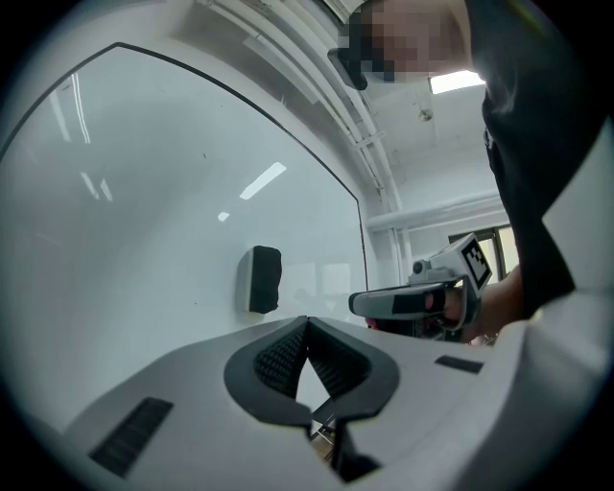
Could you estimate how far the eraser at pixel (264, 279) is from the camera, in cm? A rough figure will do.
About 24 centimetres.
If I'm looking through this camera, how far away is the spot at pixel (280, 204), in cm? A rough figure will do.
34 centimetres.
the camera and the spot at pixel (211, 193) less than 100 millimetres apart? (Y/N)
N.
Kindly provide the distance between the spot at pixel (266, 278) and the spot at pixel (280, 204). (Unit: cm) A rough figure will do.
Straight line: 19 centimetres.
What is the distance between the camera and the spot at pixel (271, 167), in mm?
Looks like 339 millimetres.
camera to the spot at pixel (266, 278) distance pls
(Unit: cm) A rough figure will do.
Estimated at 24 centimetres.
